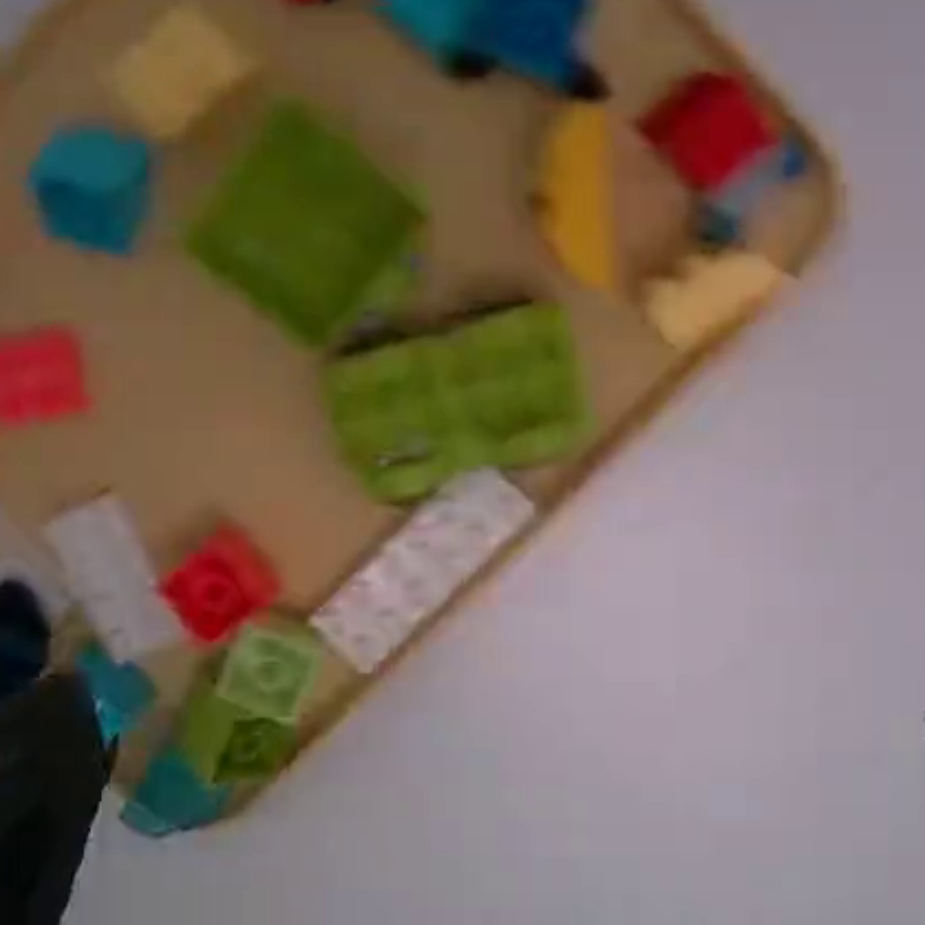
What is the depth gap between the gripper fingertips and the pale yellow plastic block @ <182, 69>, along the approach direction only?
25.8cm
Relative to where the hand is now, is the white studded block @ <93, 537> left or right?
Left
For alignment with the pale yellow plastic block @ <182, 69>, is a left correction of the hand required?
Yes
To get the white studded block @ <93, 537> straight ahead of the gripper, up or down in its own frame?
Down
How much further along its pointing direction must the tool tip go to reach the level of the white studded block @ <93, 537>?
21.0cm
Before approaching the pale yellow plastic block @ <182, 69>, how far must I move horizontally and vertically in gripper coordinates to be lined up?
Left: 12.1cm / up: 4.5cm
